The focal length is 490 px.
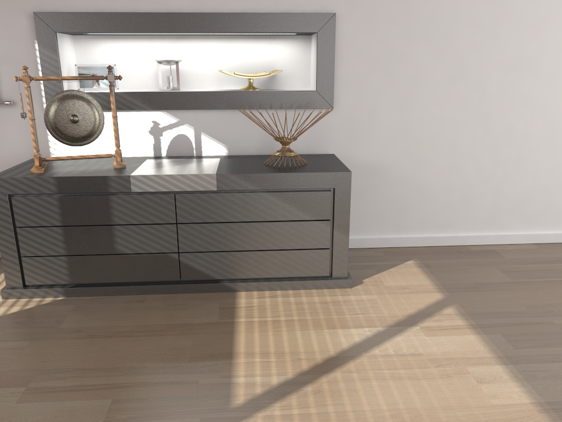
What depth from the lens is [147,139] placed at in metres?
2.79

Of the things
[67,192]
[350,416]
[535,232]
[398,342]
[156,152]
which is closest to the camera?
[350,416]

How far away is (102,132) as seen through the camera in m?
2.76

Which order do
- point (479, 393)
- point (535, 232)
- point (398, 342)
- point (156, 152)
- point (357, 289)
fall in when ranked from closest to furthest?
point (479, 393) → point (398, 342) → point (357, 289) → point (156, 152) → point (535, 232)

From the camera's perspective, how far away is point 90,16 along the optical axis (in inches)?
101

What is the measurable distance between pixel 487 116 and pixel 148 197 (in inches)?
78.7

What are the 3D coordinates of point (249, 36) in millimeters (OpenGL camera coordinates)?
(-188, 1040, -2904)

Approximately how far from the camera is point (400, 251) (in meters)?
3.00

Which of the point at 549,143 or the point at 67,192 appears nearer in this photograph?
the point at 67,192

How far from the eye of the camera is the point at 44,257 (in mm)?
2367

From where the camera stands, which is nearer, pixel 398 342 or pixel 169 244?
pixel 398 342

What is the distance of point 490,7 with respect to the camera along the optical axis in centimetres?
271

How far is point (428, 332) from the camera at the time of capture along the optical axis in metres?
2.09

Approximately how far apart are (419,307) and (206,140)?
148 cm

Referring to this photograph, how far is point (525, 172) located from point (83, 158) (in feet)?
8.40

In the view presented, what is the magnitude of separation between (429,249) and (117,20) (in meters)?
2.23

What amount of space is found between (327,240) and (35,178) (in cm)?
141

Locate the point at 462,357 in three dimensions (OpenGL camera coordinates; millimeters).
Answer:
(710, -572, -1904)

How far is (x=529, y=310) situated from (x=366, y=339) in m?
0.84

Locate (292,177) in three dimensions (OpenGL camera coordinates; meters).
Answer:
(0.05, 0.16, -2.33)

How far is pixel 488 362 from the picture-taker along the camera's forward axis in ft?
6.14

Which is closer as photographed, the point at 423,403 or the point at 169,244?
the point at 423,403

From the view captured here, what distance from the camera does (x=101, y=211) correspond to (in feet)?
7.61
